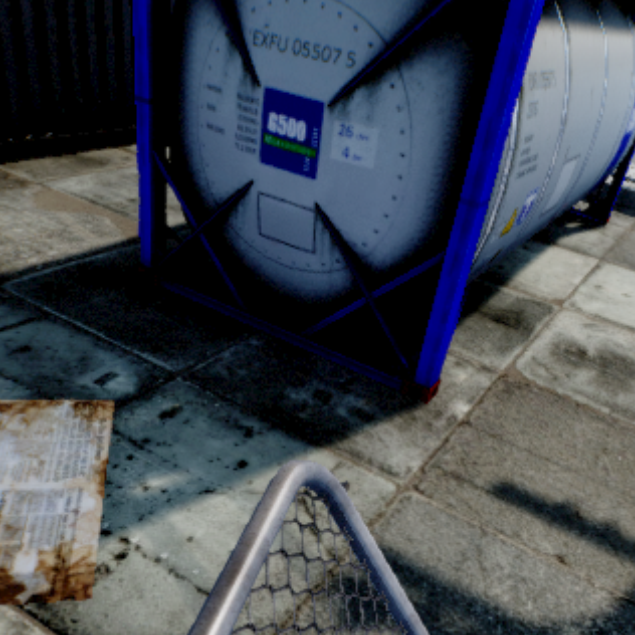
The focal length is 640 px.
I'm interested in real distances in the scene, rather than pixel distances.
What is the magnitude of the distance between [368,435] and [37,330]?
8.73 feet

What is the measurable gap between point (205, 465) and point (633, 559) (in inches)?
104

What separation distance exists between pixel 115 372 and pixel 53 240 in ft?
8.29

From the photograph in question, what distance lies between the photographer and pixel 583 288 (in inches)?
297

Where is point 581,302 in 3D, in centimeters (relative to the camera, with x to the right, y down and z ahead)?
(296, -12, 715)

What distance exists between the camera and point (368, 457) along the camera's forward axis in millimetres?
4149

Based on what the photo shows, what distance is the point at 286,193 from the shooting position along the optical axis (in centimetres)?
498

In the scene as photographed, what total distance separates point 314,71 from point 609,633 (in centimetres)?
388

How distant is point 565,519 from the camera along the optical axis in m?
3.82

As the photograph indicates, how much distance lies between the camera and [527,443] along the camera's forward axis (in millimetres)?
4532

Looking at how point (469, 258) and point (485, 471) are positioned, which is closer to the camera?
point (485, 471)

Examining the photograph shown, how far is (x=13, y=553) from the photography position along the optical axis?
3100 mm

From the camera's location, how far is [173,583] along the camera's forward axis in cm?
304

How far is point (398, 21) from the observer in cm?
430

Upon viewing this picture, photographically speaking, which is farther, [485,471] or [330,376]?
[330,376]

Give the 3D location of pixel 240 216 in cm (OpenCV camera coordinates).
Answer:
(-60, -75, 536)

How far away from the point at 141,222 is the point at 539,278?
451 centimetres

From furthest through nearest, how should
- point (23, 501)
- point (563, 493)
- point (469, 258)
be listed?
point (469, 258), point (563, 493), point (23, 501)

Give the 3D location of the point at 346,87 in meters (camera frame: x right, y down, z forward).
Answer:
(0.21, -1.44, 4.49)

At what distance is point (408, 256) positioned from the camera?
187 inches

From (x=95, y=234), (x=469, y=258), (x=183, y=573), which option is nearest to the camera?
(x=183, y=573)

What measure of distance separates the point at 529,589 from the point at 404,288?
7.81 ft
